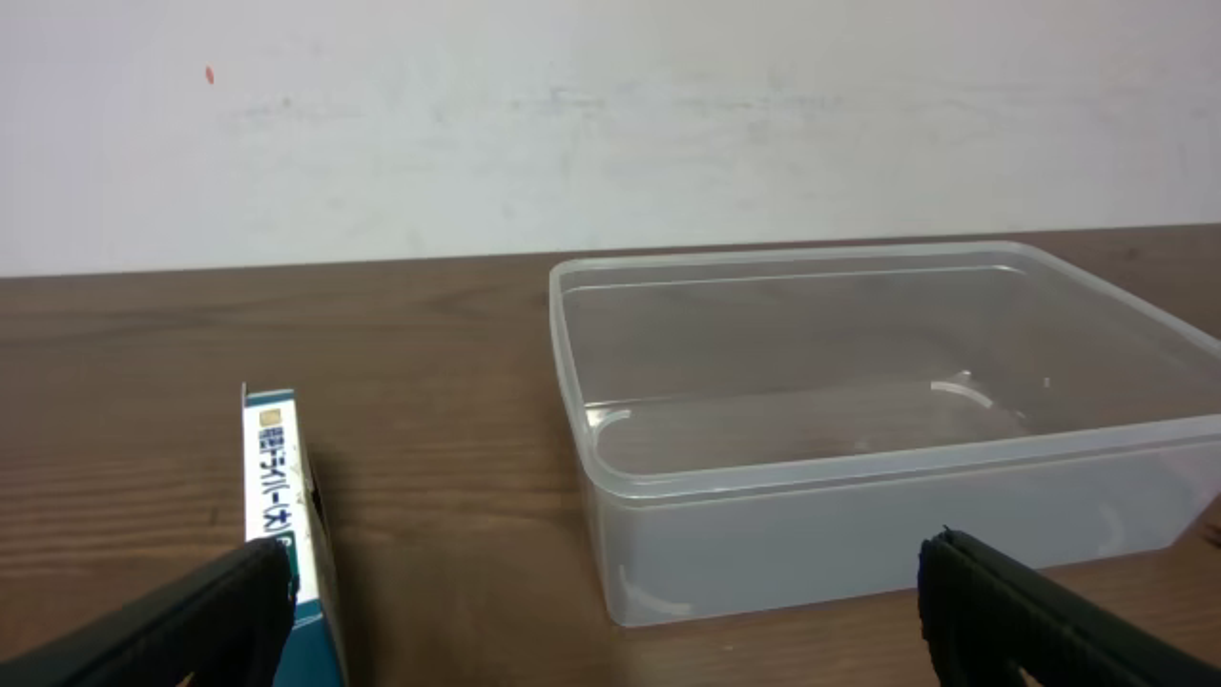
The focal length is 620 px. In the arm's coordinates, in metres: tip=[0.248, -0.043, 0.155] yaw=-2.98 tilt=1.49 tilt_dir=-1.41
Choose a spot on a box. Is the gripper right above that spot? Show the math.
Box: pixel (287, 516)
Going straight down, the gripper lands: below the image
Gap right in the image ≈ -0.117 m
Gap up in the image ≈ 0.096 m
Image right, in the arm's axes = (cos(yaw), sin(yaw)) = (cos(-2.98), sin(-2.98)) = (-0.987, -0.161)
Image up, in the arm's axes = (-sin(yaw), cos(yaw)) = (0.161, -0.987)
Move = gap right × image right + gap up × image up = -0.117 × (-0.987, -0.161) + 0.096 × (0.161, -0.987) = (0.131, -0.076) m
New position = tip + move = (0.248, -0.043) + (0.131, -0.076) = (0.379, -0.119) m
Distance to move = √(0.131² + (-0.076)²) = 0.151 m
Lined up (within 0.02 m)? 0.151 ≥ 0.02, so no
